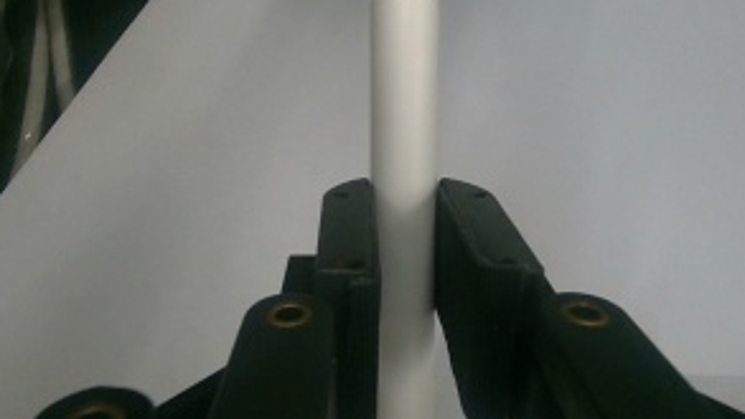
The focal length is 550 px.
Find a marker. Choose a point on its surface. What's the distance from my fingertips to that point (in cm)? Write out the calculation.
Where the fingertips would meet: pixel (389, 222), depth ≈ 11.2 cm
Marker: pixel (405, 77), depth ≈ 9.3 cm
Forward = object depth − fingertip depth = 9.3 − 11.2 = -1.9 cm
Right of the fingertips ≈ 0.1 cm
Down from the fingertips ≈ -2.5 cm
Straight-line distance = √(forward² + right² + down²) = √((-1.9)² + 0.1² + (-2.5)²) = 3.1 cm
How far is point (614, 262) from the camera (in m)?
0.234
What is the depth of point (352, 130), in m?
0.216
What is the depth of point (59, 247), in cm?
17.8
